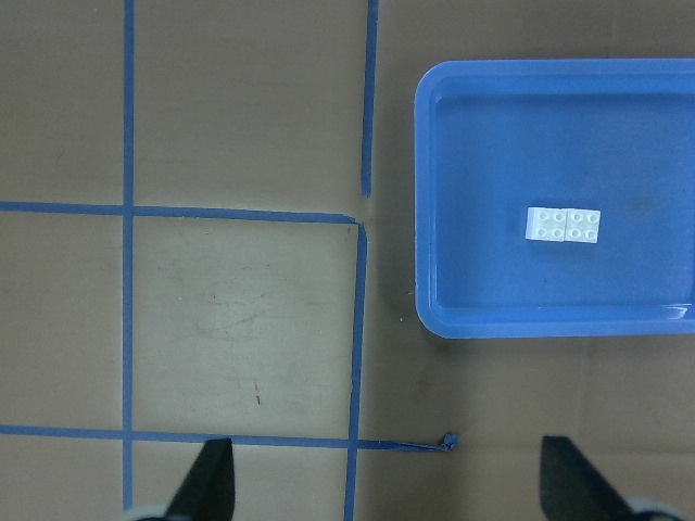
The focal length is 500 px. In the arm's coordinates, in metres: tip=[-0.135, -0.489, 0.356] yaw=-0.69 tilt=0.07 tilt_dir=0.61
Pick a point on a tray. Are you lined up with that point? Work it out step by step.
Tray: at (517, 135)
Spot straight below the gripper: (359, 300)
Gap right in the picture ≈ 0.163 m
Gap up in the picture ≈ 0.166 m
Picture right, in the arm's axes = (cos(yaw), sin(yaw)) = (cos(-0.69), sin(-0.69)) = (0.771, -0.637)
Picture up, in the arm's axes = (-sin(yaw), cos(yaw)) = (0.637, 0.771)
Move = gap right * picture right + gap up * picture up = 0.163 * (0.771, -0.637) + 0.166 * (0.637, 0.771) = (0.231, 0.024) m
New position = tip + move = (-0.135, -0.489) + (0.231, 0.024) = (0.096, -0.465) m
Distance to move = sqrt(0.231^2 + 0.024^2) = 0.232 m
Lined up (within 0.02 m)? 0.232 >= 0.02, so no
